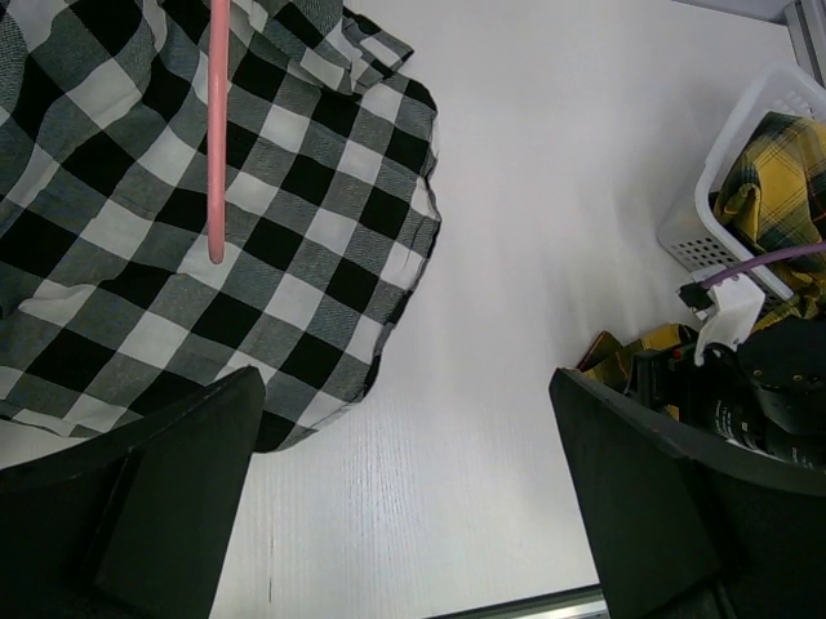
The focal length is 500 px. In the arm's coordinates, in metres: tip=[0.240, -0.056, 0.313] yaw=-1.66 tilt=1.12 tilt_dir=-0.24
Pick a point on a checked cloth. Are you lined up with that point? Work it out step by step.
Checked cloth: pixel (121, 321)
Where the gripper would land if lowered vertically: (307, 412)
Gap right in the picture ≈ -0.147 m
Gap up in the picture ≈ 0.065 m
Picture right, in the arm's axes = (cos(yaw), sin(yaw)) = (cos(-1.66), sin(-1.66)) = (-0.089, -0.996)
Picture up, in the arm's axes = (-sin(yaw), cos(yaw)) = (0.996, -0.089)
Move = gap right × picture right + gap up × picture up = -0.147 × (-0.089, -0.996) + 0.065 × (0.996, -0.089) = (0.078, 0.141) m
New position = tip + move = (0.240, -0.056) + (0.078, 0.141) = (0.318, 0.085) m
Distance to move = √(0.078² + 0.141²) = 0.161 m
Lined up (within 0.02 m)? 0.161 ≥ 0.02, so no
